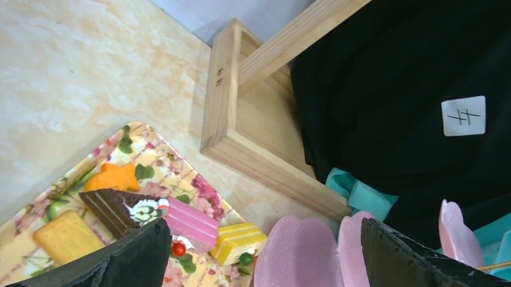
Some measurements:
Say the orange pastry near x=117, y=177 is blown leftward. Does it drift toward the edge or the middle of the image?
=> the edge
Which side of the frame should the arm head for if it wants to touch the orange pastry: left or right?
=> left
